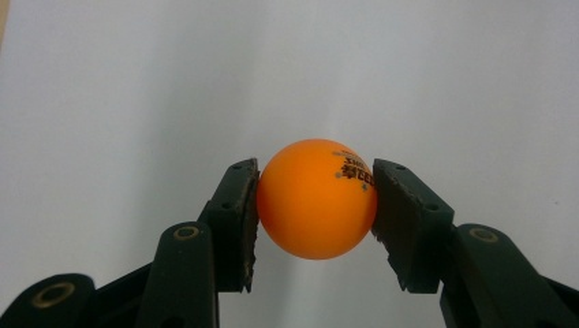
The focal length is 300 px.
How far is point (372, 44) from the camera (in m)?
0.184
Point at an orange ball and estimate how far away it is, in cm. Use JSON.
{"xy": [316, 192], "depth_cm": 7.5}
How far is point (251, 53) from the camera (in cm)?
19.5
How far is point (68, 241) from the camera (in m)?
0.208
